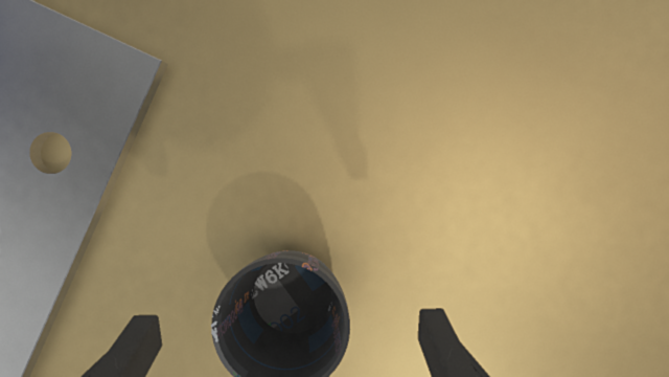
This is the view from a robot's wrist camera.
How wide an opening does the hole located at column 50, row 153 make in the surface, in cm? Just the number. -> 2.2
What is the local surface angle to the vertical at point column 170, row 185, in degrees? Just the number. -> 90
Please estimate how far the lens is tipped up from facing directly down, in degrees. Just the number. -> 2
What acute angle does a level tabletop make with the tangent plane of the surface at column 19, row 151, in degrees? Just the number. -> 0
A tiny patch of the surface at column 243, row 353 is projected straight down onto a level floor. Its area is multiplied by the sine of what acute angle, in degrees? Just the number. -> 5
